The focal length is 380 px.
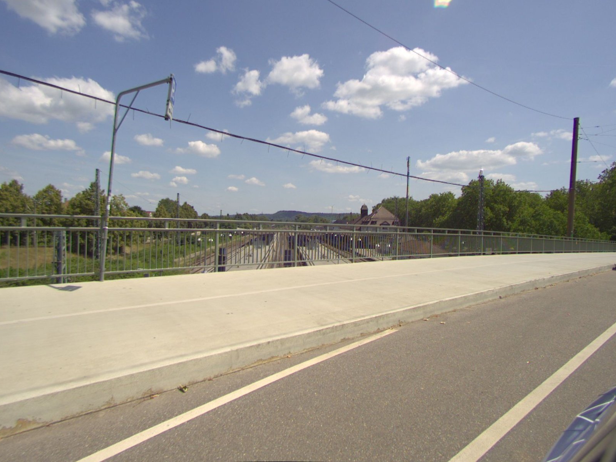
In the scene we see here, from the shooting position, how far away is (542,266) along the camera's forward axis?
14.4 meters

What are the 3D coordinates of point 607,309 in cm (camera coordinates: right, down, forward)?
(584, 148, 794)

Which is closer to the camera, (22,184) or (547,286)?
(547,286)

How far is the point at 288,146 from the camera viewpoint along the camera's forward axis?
1113 centimetres

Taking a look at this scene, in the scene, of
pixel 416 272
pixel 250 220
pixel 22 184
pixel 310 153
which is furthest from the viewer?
pixel 22 184

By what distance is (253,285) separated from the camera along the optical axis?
7.47 m

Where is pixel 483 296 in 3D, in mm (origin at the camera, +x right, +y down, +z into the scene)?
(3728, 1335, 8456)

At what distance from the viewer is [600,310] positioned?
25.8 ft

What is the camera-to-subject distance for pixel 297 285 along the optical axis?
7.78 meters

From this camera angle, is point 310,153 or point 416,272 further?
point 310,153

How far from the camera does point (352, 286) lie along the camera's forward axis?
7.94 m

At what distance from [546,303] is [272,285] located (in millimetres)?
5790

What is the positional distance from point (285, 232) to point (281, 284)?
9.41 ft

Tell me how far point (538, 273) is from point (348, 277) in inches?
271

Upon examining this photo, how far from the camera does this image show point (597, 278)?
13.9 meters

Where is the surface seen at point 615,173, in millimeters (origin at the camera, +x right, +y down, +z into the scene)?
(51492, -9262, 67851)

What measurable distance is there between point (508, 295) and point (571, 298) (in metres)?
1.34

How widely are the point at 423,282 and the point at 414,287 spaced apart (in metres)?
0.95

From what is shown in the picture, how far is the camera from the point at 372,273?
32.9ft

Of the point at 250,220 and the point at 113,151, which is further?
the point at 250,220

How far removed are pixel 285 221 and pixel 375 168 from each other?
5261 mm

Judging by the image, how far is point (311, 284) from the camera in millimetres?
7927

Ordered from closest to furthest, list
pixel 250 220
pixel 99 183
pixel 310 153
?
pixel 250 220, pixel 310 153, pixel 99 183
